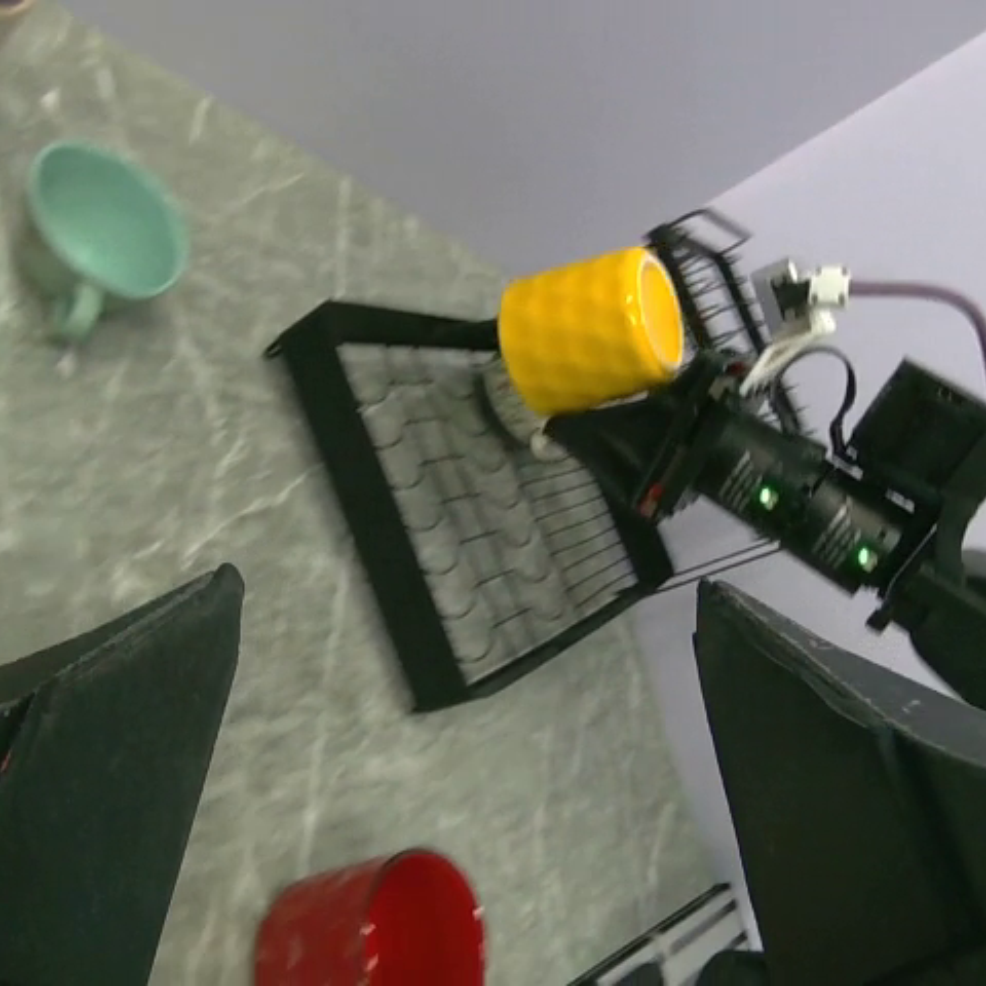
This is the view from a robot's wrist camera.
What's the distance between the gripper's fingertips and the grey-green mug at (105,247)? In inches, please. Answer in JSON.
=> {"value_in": 16.7}
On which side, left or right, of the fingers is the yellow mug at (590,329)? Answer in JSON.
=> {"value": "right"}
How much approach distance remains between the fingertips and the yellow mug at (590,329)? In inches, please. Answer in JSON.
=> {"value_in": 11.2}
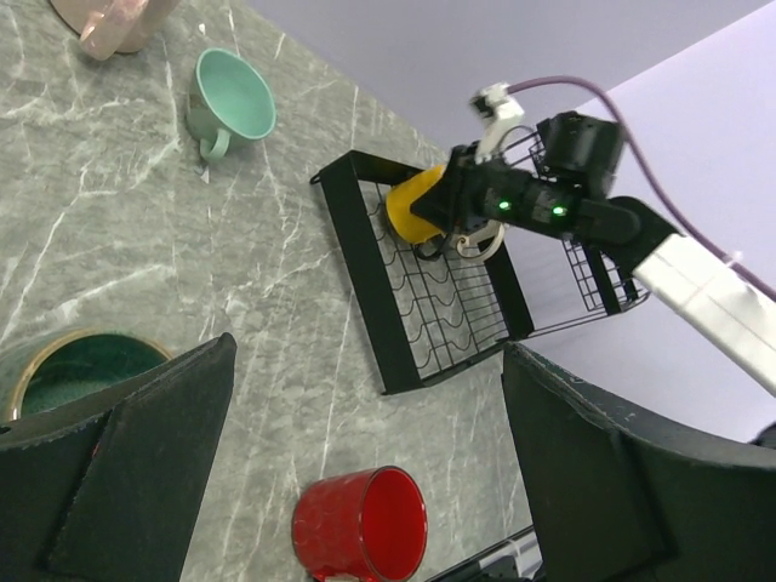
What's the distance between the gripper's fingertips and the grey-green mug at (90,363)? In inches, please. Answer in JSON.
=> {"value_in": 9.7}
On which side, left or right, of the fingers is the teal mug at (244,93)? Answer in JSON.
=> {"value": "left"}
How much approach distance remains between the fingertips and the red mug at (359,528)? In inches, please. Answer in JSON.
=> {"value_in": 0.4}
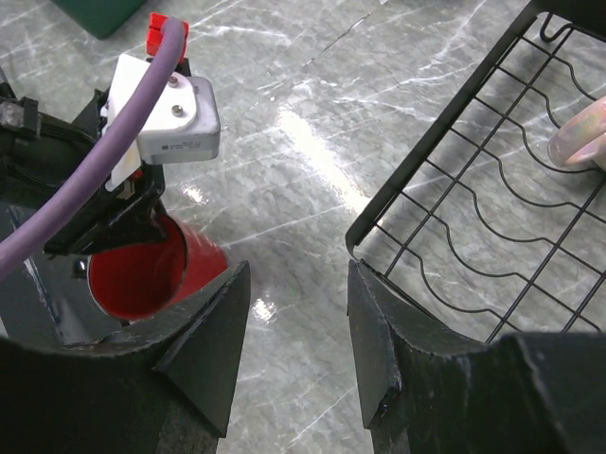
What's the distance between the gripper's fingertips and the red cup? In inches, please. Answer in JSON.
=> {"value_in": 9.8}
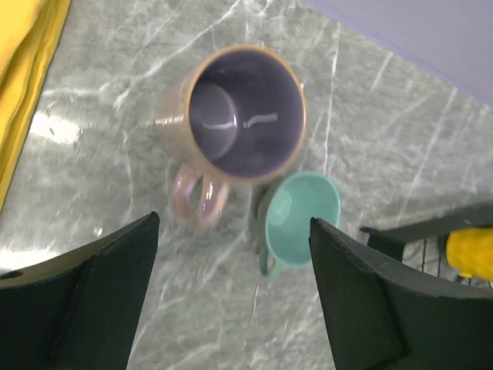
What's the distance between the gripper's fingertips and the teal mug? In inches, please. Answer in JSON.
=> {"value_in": 7.6}
